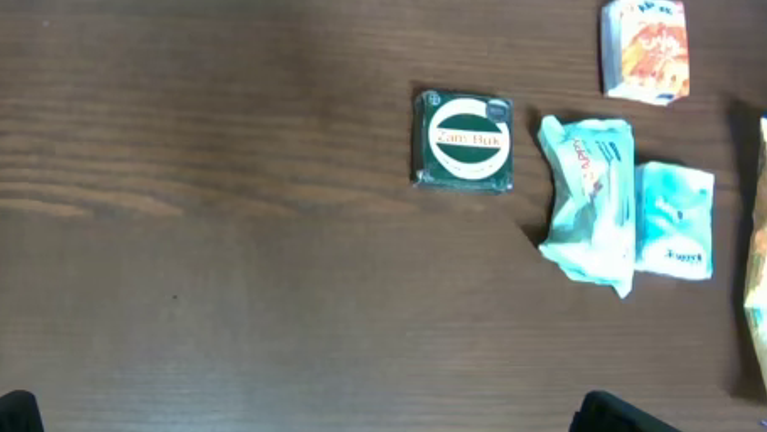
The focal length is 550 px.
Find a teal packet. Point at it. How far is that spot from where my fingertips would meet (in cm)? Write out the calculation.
Where the fingertips would meet: pixel (296, 425), depth: about 9.5 cm
Teal packet: pixel (589, 147), depth: about 36.9 cm
Ahead = object depth - fingertip depth = 36.9 - 9.5 = 27.4 cm
Right of the fingertips: about 19.5 cm
Down from the fingertips: about -9.0 cm
Straight-line distance = sqrt(ahead^2 + right^2 + down^2) = sqrt(27.4^2 + 19.5^2 + (-9.0)^2) = 34.8 cm
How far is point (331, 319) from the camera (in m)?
0.36
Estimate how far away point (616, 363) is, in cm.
37.6
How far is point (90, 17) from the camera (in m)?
0.38
